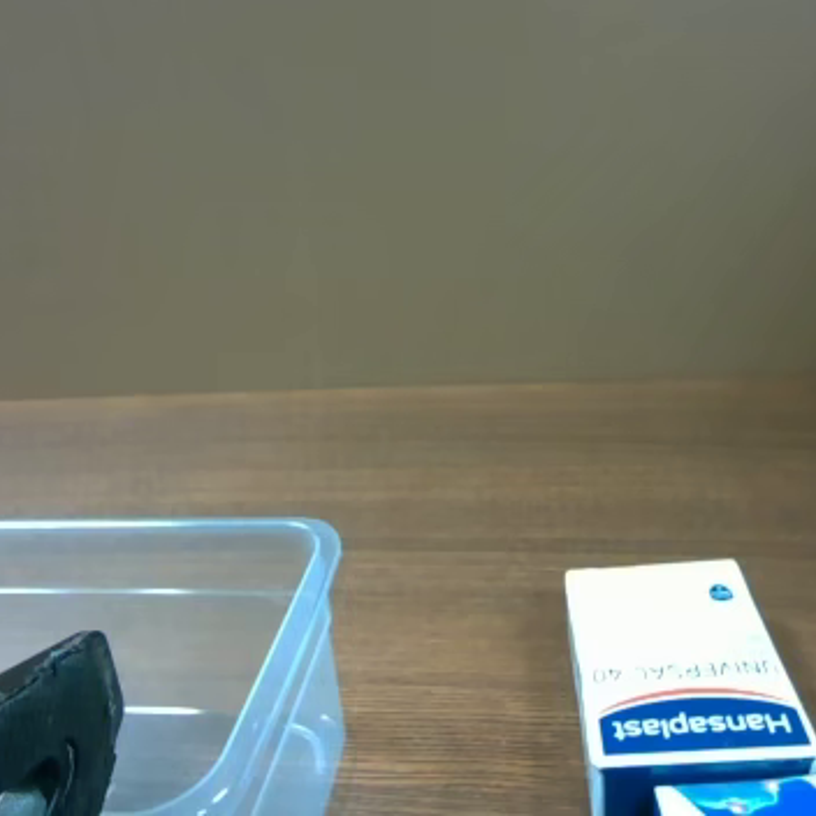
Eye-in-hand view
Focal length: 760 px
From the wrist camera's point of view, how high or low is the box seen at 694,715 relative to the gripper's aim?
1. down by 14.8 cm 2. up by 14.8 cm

1. down by 14.8 cm

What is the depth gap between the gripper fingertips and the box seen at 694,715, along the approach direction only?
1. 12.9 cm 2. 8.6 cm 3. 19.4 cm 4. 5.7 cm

1. 12.9 cm

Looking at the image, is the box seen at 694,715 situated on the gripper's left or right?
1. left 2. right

2. right

